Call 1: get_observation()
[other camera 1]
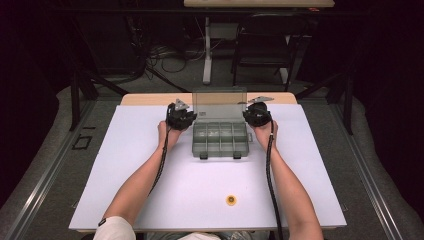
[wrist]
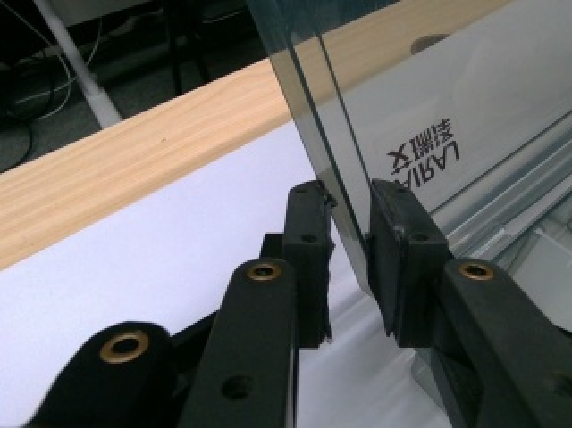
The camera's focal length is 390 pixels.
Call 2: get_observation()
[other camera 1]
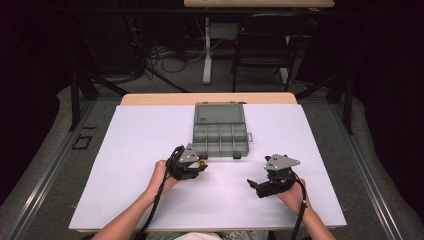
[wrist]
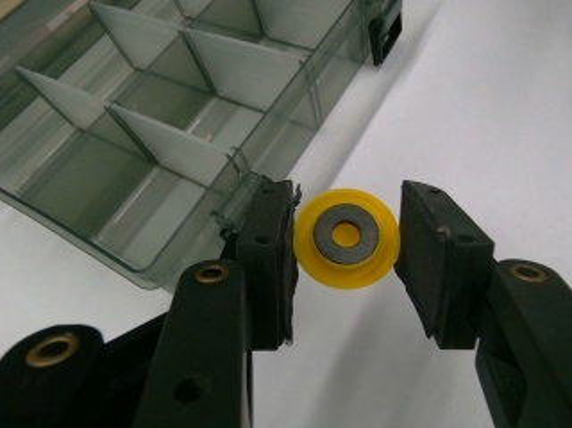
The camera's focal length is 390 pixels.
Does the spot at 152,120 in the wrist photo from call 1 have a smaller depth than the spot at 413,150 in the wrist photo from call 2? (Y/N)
N.

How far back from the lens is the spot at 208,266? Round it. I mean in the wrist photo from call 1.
17 cm.

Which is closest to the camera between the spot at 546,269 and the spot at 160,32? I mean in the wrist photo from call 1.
The spot at 546,269.

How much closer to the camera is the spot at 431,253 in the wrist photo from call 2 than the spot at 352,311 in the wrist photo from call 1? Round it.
7 cm.

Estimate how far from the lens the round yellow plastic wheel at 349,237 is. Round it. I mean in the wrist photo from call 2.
9 cm.

